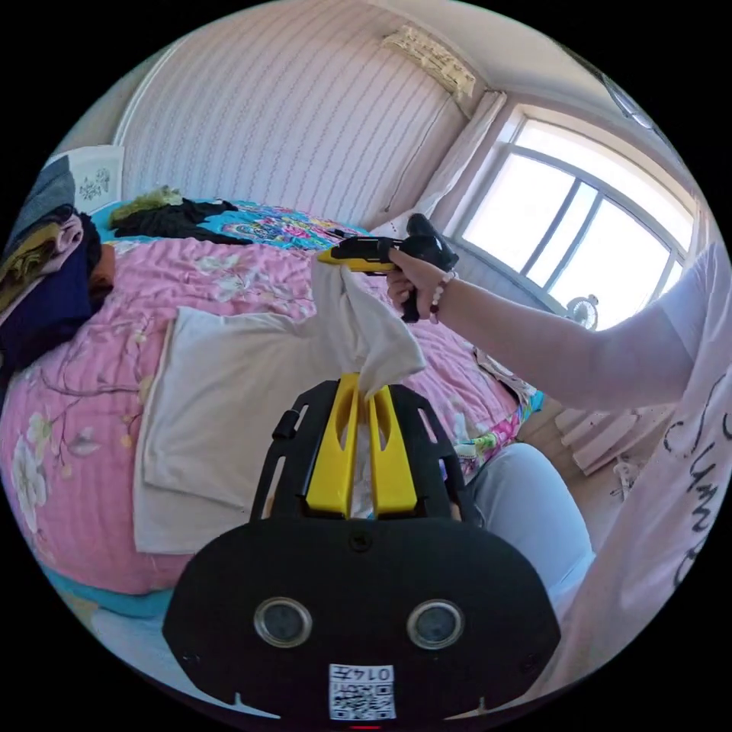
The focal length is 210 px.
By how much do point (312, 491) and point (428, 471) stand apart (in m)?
0.040

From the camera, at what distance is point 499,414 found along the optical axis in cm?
52.2

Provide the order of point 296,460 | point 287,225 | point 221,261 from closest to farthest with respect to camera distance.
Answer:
1. point 296,460
2. point 221,261
3. point 287,225

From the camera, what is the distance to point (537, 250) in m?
1.379

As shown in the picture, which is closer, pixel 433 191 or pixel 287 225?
pixel 287 225

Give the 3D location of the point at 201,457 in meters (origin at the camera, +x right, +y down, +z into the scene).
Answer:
(-0.182, 0.091, 0.179)

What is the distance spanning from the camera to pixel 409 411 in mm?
94

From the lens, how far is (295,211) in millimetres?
1460

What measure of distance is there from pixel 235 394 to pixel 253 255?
1.686 ft

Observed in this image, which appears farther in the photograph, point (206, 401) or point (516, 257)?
point (516, 257)

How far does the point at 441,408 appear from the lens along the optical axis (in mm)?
408

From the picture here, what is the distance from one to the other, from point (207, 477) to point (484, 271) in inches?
86.05

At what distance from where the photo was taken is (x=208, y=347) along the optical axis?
0.271 m

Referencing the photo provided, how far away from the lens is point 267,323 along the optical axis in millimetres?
368

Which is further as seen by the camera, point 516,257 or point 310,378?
point 516,257

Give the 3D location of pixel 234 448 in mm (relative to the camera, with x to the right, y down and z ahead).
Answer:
(-152, 85, 206)

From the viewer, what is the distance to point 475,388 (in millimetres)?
533

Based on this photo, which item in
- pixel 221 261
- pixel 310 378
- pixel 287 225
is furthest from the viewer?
pixel 287 225

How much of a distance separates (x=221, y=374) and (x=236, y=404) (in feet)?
0.175

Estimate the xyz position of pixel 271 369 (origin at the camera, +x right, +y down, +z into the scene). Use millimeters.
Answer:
(-147, -6, 304)

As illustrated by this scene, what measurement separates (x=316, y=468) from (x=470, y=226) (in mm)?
2603

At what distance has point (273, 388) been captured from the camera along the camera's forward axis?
28.4cm

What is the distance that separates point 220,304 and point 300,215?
5.011ft
